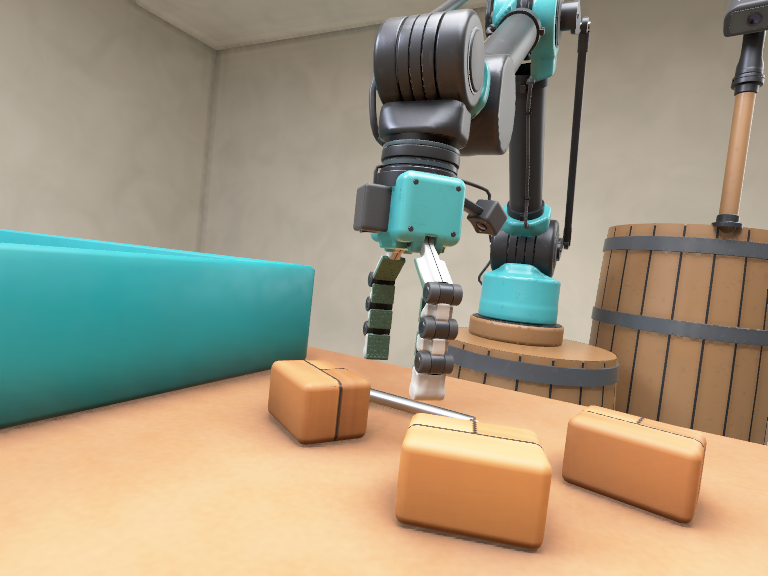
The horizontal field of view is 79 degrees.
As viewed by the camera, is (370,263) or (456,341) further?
(370,263)

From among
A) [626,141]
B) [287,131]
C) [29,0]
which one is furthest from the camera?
[287,131]

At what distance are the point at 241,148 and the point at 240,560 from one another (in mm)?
4467

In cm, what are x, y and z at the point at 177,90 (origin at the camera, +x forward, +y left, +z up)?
(410.2, 180.8, 172.9)

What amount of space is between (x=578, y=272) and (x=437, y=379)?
9.447 feet

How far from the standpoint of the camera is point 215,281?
437 millimetres

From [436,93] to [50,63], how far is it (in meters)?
3.951

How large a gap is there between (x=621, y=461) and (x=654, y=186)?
9.637 feet

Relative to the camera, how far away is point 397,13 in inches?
135.01

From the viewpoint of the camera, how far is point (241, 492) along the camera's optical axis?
25.6 cm

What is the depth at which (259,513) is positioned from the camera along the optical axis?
237 mm

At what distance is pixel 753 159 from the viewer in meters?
2.535

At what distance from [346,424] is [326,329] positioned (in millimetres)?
3521

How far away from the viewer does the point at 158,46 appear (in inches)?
153.53

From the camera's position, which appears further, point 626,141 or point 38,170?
point 38,170

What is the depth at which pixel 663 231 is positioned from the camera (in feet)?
3.248

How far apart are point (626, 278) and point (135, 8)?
13.925 feet

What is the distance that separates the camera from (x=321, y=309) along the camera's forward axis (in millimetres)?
3848

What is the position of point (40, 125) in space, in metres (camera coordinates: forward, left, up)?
(3.214, 2.356, 1.115)

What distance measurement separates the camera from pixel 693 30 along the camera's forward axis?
266.3cm

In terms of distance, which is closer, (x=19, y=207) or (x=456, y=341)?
(x=456, y=341)

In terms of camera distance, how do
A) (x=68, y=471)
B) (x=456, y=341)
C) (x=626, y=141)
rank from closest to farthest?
(x=68, y=471)
(x=456, y=341)
(x=626, y=141)

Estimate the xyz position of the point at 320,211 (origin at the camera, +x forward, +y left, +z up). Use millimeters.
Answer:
(3855, 522, 629)
